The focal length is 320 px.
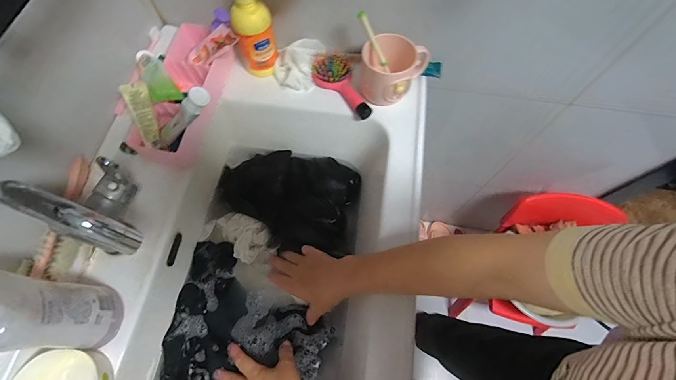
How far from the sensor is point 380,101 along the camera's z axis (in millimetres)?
535

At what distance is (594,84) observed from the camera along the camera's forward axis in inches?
23.27

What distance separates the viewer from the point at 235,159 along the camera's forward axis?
0.623 meters

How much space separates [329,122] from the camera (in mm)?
573

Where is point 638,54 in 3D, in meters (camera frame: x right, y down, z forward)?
(0.506, -0.227, 0.529)

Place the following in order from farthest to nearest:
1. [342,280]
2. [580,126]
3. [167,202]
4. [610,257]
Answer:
[580,126], [167,202], [342,280], [610,257]

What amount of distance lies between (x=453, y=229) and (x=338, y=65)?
101.9cm

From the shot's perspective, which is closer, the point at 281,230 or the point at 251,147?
the point at 281,230

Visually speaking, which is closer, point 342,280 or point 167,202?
point 342,280

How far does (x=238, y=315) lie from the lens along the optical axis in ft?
1.674

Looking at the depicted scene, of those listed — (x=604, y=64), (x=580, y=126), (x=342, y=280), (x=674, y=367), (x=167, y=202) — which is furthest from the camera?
(x=580, y=126)

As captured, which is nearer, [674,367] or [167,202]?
[674,367]

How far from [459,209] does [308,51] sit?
0.936 m

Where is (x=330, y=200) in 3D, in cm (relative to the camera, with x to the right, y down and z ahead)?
(-1.3, 1.9, 55.4)

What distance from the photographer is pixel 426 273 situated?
0.361 m

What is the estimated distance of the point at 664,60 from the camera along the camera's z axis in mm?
529

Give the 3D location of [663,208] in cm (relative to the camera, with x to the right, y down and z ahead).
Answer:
(140.2, 7.9, 135.6)

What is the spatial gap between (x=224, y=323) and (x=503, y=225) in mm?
861

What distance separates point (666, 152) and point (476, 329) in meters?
0.628

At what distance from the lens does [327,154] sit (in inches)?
24.38

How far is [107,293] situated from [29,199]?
0.200m

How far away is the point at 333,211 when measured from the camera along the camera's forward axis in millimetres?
556

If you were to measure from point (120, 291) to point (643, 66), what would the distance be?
0.916 meters
